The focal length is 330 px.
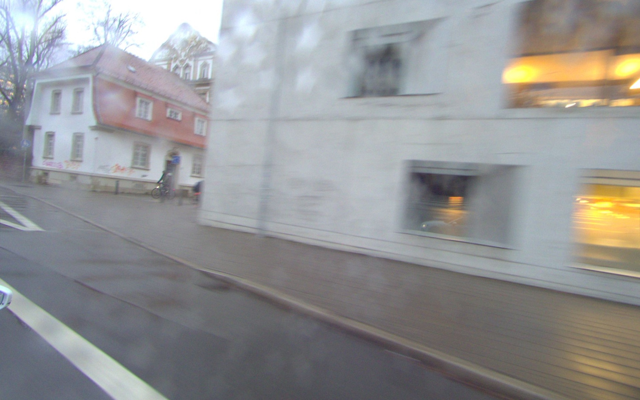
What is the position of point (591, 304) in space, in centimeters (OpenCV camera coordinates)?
(540, 184, 658)

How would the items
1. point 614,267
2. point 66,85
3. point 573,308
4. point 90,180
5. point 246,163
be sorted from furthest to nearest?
point 66,85, point 90,180, point 246,163, point 614,267, point 573,308

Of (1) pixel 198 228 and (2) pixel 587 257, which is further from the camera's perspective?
(1) pixel 198 228

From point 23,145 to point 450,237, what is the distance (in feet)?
104

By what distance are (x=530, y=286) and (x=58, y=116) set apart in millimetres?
30706

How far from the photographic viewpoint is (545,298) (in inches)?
265

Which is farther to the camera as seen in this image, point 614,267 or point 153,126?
point 153,126

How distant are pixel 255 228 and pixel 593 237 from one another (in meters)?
9.27

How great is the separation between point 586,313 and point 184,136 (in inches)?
1141

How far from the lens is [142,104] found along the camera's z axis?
25104 millimetres

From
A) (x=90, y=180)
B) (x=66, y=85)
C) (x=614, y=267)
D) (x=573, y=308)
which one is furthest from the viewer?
(x=66, y=85)

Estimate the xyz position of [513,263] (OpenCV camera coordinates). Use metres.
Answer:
(4.51, 1.24, 7.75)

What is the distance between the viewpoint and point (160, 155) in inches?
1043

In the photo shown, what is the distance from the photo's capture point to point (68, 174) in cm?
2357

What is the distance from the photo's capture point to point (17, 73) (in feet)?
118

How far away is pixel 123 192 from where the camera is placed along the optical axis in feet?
79.0

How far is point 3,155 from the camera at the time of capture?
26599mm

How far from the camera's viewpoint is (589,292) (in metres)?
7.08

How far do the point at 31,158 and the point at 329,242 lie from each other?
2871 centimetres

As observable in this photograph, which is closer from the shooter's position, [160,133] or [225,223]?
[225,223]

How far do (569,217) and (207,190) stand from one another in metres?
11.0

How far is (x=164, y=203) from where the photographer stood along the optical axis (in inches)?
775

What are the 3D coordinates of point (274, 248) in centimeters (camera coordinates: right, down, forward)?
(-133, 109, 939)
